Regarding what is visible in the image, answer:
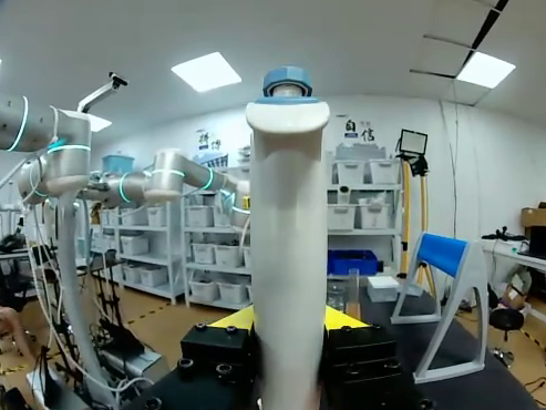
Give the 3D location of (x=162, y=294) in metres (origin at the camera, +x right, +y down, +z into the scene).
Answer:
(-1.474, 1.133, 2.661)

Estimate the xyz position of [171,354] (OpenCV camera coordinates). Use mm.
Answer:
(-852, 1173, 1474)

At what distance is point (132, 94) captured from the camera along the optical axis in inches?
95.98

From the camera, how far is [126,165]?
322.5 centimetres

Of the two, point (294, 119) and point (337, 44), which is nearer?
point (294, 119)

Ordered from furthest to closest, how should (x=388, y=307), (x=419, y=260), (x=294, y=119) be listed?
(x=388, y=307)
(x=419, y=260)
(x=294, y=119)

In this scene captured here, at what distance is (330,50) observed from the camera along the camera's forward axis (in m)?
1.844

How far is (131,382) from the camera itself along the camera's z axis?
70.6 centimetres

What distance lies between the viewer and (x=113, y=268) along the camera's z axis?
310.6 centimetres

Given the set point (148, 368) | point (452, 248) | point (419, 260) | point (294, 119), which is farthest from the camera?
point (148, 368)

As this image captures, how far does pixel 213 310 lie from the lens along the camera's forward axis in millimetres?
2432

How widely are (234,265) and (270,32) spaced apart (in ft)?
7.506

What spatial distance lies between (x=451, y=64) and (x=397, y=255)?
222.7 centimetres

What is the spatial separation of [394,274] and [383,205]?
67.5cm

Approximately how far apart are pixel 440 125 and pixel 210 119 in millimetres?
3136

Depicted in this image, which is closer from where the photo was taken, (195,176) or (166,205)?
(195,176)

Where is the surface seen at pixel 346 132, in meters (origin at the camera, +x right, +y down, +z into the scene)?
(0.867, -0.889, 2.639)

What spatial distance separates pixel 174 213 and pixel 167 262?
66.6 cm

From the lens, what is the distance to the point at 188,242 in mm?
2984

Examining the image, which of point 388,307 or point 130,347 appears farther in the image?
point 130,347

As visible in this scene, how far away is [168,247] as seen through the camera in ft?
8.404

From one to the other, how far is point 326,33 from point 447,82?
1.582 metres

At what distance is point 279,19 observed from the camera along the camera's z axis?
1.468 metres
